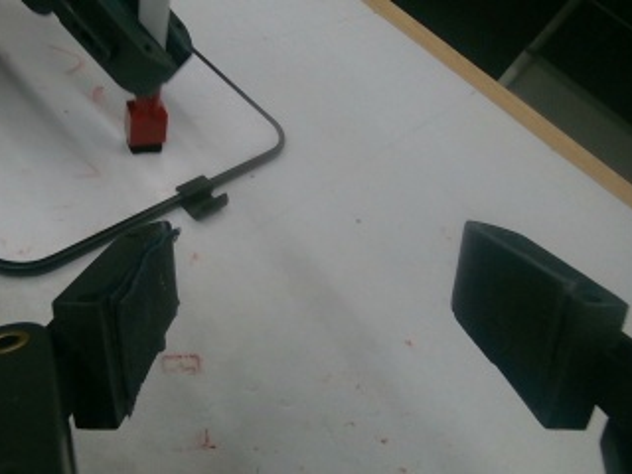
camera to the surface at (583, 366) distance pls
Give it in inches. Roughly is fine. 3
how much behind the surface at (208, 289) is the surface at (492, 28)
Give it in inches. Roughly is fine. 53
I'd like the distance from the camera to the surface at (502, 297). Give it in inches. Roughly is fine. 3
Looking at this photo, what's the depth of the surface at (26, 269)? Give it in inches. Roughly is fine. 6
If you measured straight from the surface at (492, 28) to the surface at (26, 269) with a ruler, what would you get? Give it in inches. Roughly is fine. 67
So which is further, the surface at (569, 340) or the surface at (220, 382)? surface at (220, 382)
Estimate the distance that separates the surface at (583, 366) and the surface at (220, 382). Give it in inches. Roughly is fine. 5
